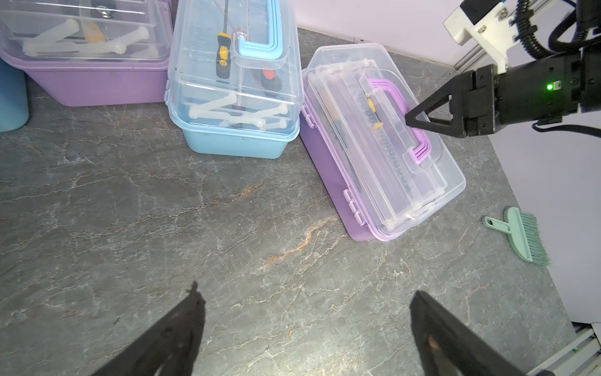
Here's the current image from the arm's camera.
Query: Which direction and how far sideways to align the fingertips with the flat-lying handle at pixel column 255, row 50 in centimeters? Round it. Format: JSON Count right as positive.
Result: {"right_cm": -5}
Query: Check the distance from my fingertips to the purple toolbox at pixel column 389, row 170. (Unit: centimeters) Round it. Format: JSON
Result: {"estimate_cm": 26}
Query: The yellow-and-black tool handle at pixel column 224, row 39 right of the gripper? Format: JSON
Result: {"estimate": false}
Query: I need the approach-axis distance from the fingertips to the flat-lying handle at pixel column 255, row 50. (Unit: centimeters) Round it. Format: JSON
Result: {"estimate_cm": 22}
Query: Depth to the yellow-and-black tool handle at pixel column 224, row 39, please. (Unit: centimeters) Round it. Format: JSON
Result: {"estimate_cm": 25}
